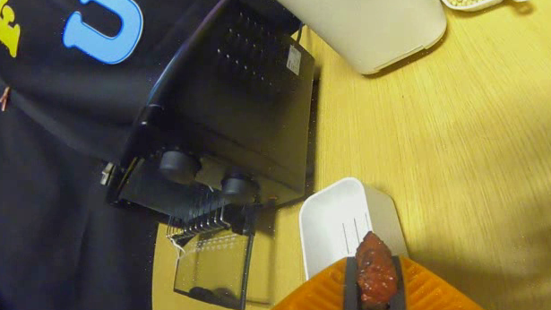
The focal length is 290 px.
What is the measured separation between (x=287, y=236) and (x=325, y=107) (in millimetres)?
189

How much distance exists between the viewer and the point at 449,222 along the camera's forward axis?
0.564 feet

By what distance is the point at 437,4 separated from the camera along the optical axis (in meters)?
0.235

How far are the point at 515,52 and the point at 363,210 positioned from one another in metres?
0.209

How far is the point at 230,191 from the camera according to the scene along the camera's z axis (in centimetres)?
28.1

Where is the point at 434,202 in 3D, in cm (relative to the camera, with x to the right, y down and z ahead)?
(11.4, 4.2, 18.8)

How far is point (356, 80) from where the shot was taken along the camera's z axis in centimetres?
34.6

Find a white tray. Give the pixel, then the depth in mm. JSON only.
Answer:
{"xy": [334, 220], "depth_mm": 248}

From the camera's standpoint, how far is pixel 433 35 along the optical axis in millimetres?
247

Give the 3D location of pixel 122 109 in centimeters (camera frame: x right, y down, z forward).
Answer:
(-60.0, -17.7, 99.7)

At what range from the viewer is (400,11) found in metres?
0.232

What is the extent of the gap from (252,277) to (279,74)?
288mm

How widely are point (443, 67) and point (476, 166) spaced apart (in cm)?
12.9

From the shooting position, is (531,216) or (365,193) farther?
(365,193)

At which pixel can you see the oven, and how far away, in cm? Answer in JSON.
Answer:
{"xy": [227, 113], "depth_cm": 27.1}

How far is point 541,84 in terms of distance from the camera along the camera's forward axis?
0.471 ft

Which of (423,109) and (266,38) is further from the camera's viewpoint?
(266,38)

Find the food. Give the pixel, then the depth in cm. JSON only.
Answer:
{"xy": [374, 278], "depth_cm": 10.5}

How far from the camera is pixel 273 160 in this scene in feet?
0.948
